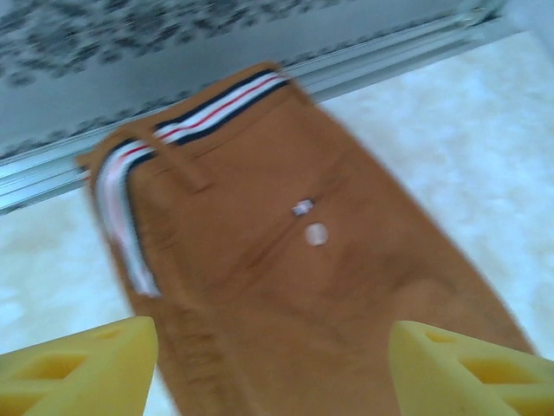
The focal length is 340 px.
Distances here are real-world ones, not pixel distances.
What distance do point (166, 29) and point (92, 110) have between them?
0.098 meters

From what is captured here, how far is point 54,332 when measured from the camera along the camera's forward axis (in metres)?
0.229

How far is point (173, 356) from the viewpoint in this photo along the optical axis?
9.15 inches

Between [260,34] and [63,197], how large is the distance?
21.8cm

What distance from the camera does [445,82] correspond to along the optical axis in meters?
0.390

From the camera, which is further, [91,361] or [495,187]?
[495,187]

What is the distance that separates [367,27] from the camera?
402mm

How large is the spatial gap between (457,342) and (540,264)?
14.59 inches

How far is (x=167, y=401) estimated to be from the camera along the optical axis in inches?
9.21

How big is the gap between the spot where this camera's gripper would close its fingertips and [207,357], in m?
0.163

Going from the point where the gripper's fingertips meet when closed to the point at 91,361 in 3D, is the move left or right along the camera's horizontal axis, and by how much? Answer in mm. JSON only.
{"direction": "left", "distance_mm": 37}

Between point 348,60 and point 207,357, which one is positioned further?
point 348,60

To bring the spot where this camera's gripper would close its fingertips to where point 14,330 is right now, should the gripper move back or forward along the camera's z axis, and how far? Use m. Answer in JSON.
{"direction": "forward", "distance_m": 0.130}

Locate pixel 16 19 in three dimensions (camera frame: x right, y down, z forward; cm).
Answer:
(-14.2, -10.6, 18.7)

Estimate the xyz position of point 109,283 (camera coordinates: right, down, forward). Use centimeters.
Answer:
(-11.7, 5.3, 24.5)

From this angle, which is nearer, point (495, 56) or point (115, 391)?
point (115, 391)

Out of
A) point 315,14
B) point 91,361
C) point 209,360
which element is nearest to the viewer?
point 91,361

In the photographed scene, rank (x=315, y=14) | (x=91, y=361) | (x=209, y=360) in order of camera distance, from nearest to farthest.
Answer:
1. (x=91, y=361)
2. (x=209, y=360)
3. (x=315, y=14)

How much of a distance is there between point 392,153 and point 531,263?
188 millimetres

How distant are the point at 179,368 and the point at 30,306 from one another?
0.110 m

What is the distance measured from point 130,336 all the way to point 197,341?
171 millimetres

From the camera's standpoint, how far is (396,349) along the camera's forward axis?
0.295ft

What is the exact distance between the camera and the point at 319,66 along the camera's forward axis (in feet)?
1.264

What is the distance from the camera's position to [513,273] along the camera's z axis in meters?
0.343

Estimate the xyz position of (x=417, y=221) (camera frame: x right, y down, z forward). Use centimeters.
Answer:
(13.5, 1.0, 31.3)

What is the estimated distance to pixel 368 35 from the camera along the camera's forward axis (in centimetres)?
42.1

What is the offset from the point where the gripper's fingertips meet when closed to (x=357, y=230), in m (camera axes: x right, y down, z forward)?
(0.072, -0.018, 0.193)
